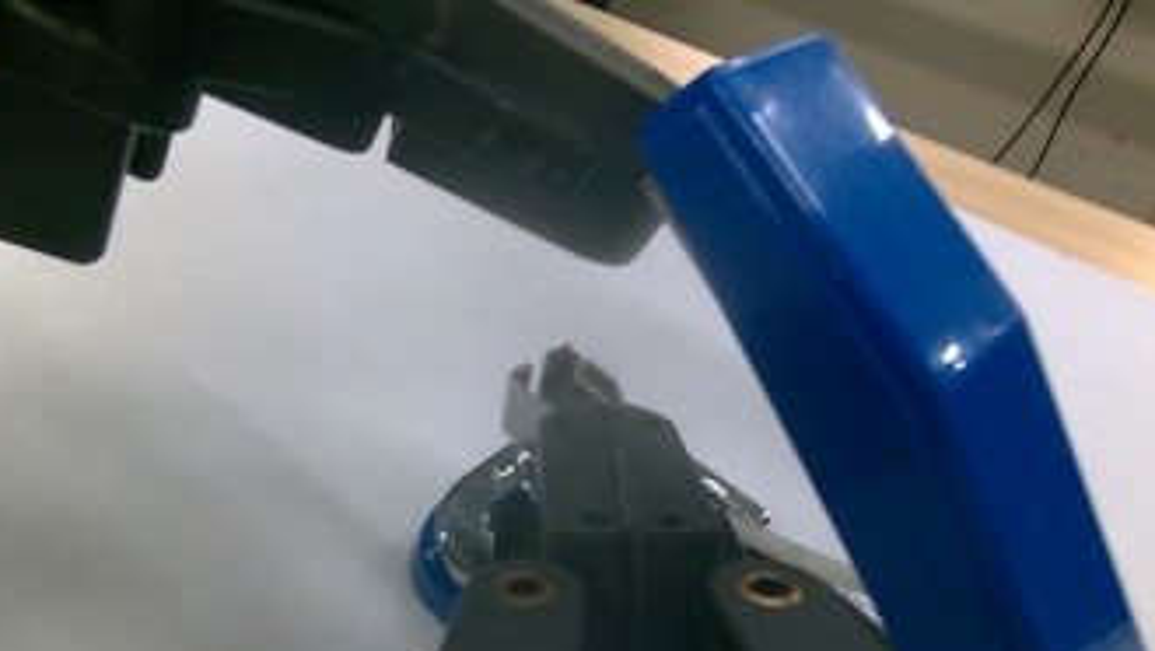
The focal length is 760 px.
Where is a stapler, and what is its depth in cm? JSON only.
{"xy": [890, 369], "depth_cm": 8.3}
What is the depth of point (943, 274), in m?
0.087
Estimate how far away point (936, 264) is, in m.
0.087
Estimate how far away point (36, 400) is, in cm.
17.4
